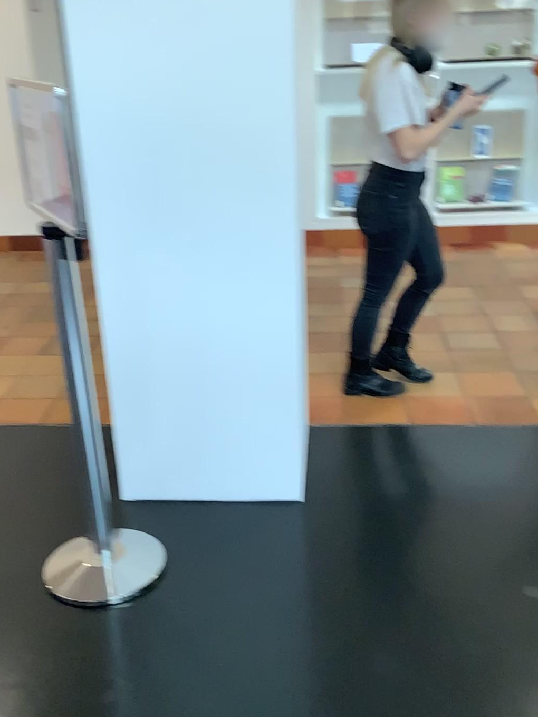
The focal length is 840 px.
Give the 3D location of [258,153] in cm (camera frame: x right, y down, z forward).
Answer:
(-3, -58, 236)

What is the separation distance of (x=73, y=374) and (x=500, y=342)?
96.1 inches

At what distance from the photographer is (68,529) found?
2.69 m

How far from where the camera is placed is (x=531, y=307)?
14.9 feet

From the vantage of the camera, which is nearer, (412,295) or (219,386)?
(219,386)

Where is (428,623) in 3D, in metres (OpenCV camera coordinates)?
(0.42, 0.70, 2.22)

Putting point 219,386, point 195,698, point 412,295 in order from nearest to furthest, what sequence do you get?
point 195,698 → point 219,386 → point 412,295

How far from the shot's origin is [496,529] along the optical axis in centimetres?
262

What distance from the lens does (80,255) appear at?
2142 mm

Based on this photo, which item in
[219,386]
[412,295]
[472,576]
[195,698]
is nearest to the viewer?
[195,698]

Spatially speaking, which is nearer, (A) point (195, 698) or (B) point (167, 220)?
(A) point (195, 698)

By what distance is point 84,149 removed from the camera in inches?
93.3

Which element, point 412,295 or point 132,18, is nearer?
point 132,18

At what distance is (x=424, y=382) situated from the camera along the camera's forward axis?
363 cm

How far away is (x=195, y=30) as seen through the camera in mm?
2244

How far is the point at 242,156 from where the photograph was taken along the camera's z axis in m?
2.37

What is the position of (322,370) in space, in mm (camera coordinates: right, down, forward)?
(241, 55, 3830)

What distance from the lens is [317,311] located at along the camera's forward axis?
461 cm

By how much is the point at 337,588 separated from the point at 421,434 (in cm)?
102

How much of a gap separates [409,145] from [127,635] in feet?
6.19

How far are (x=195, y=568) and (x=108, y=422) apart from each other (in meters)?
0.53

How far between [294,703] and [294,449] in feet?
3.06

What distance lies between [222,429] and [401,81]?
135 cm
